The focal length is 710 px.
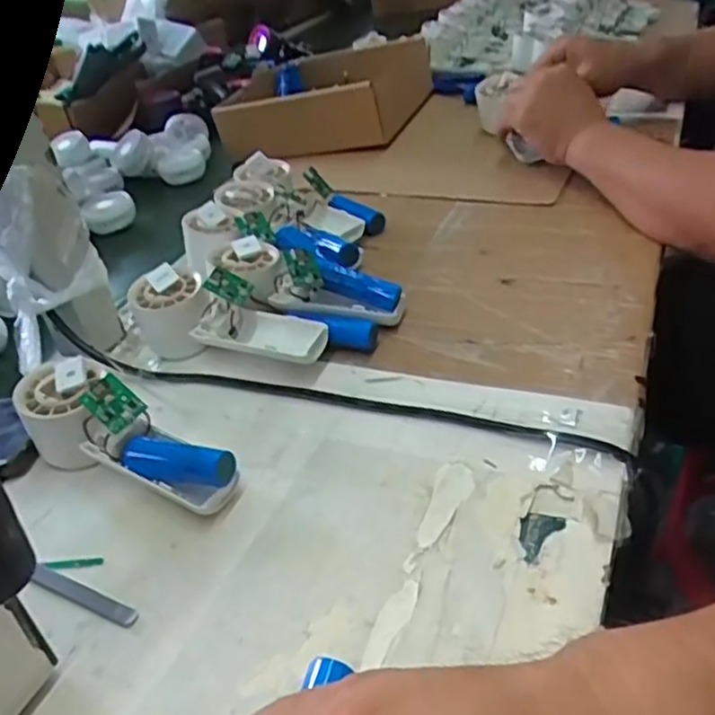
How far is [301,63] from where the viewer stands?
1.12 meters

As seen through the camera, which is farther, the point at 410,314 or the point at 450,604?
the point at 410,314

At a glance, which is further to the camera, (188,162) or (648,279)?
(188,162)

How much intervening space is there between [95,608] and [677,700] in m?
0.29

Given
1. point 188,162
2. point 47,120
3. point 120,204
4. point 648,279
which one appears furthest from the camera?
point 47,120

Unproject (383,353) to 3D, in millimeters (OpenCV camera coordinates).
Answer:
(19, -3, 528)

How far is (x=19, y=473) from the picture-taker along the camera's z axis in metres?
0.47

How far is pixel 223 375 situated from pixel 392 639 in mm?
271

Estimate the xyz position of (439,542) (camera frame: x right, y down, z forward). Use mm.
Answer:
(44, 99, 381)

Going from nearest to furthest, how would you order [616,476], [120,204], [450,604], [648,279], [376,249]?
[450,604], [616,476], [648,279], [376,249], [120,204]

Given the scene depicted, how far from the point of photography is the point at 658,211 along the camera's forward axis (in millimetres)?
602

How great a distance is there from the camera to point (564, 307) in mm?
547

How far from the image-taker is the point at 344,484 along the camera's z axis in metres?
0.43

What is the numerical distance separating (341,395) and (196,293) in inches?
5.63

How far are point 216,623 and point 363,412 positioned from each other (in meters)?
0.17

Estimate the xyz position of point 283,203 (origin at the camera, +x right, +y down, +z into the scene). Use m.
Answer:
(-0.070, -0.146, 0.674)

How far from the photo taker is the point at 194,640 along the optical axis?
0.35 m

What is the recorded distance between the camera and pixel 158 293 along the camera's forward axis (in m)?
0.54

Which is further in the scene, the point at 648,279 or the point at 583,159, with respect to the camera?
the point at 583,159

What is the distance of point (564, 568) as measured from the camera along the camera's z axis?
360mm

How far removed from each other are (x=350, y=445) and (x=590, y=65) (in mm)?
595

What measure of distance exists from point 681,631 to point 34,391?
0.39 m

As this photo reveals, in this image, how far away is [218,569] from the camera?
387 mm
